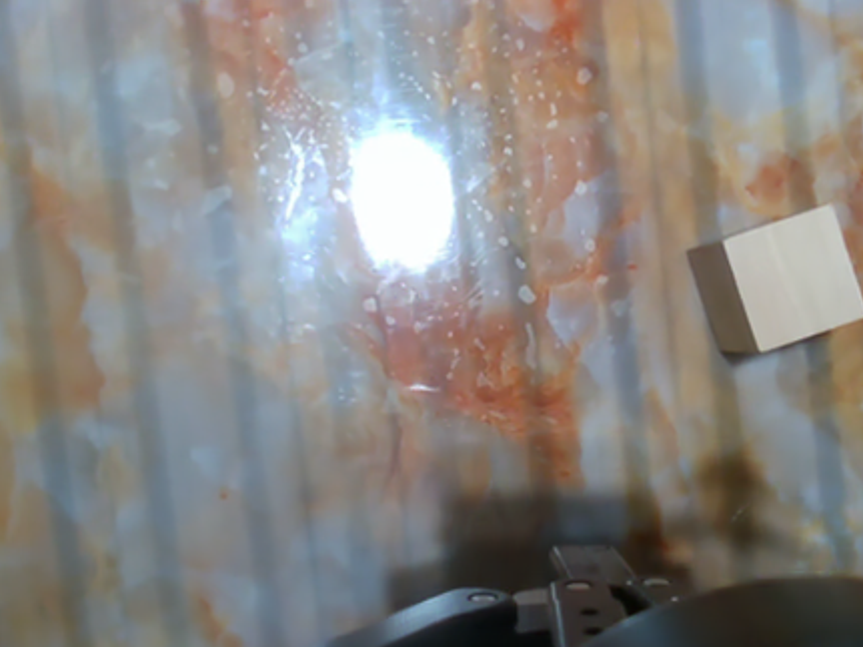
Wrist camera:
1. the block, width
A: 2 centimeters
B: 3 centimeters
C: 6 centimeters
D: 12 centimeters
C
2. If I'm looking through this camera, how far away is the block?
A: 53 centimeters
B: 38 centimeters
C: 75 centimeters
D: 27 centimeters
B
